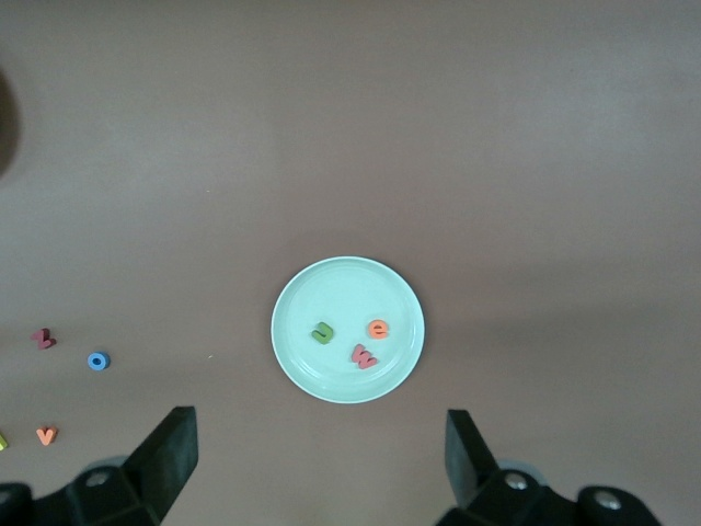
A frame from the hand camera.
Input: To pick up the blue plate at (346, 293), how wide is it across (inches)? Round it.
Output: Around 8 inches.
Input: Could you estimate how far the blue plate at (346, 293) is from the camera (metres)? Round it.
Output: Around 0.56 metres.
